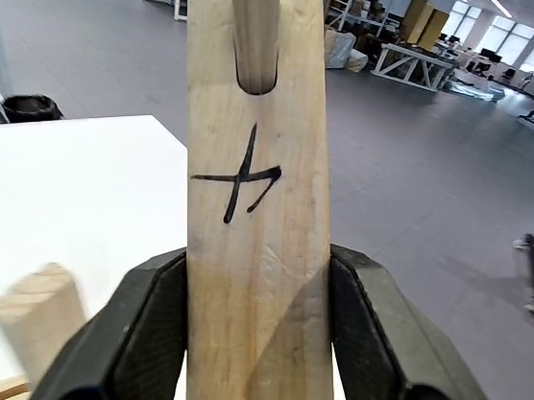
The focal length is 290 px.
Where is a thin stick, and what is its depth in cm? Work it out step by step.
Pixel: (258, 56)
Edges: (234, 43), (277, 43)
Apparent size = 277 - 234 = 43 px
Real size ~ 1.1 cm
Depth = focal length * real size / apparent size = 290 * 1.1 / 43 = 7.4 cm
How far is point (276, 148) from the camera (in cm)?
8.3
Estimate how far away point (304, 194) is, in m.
0.082
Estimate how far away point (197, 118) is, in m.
0.086
